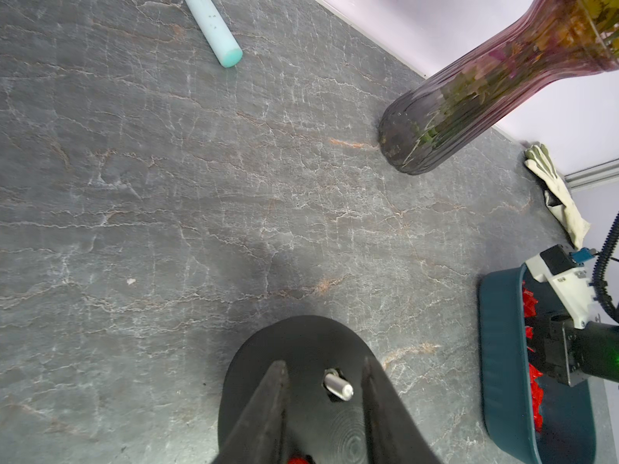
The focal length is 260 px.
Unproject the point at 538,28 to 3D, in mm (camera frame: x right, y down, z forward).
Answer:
(189, -158, 205)

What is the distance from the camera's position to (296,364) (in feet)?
0.495

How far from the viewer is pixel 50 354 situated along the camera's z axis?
7.21 inches

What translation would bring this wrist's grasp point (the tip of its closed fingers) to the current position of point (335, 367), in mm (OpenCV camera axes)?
(11, 26, 60)

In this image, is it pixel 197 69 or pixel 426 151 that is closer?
pixel 197 69

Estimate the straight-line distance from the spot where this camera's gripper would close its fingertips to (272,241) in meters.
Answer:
0.179

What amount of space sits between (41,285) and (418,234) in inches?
14.94

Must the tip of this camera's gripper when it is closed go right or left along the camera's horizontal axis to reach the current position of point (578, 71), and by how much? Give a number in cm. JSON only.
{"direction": "right", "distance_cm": 21.4}

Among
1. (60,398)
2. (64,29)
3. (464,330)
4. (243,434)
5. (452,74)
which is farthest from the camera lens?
(464,330)

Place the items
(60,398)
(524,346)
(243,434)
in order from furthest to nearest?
(524,346) → (60,398) → (243,434)

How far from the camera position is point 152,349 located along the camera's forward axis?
207mm

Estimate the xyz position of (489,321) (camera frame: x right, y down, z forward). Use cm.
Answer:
(25.3, 11.8, 35.8)

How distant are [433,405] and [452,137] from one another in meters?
0.303

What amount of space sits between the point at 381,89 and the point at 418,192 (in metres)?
0.155

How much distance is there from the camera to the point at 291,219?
0.913 ft

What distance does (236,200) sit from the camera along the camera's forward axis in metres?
0.258

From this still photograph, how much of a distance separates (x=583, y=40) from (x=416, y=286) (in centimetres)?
26.1

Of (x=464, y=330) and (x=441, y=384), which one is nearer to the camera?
(x=441, y=384)

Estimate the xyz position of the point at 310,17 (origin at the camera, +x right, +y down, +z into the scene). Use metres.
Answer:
(0.003, -0.272, 0.350)

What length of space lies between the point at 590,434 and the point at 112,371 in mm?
567

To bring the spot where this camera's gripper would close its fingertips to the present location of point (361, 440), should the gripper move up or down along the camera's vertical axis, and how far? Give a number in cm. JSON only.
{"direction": "down", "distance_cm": 5.5}

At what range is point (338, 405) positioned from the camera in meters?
0.142

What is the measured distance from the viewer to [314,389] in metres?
0.143

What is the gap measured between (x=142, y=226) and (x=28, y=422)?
0.432 ft

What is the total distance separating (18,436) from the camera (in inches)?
6.71

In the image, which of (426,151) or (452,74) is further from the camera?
(426,151)

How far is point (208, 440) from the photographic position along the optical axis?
210mm
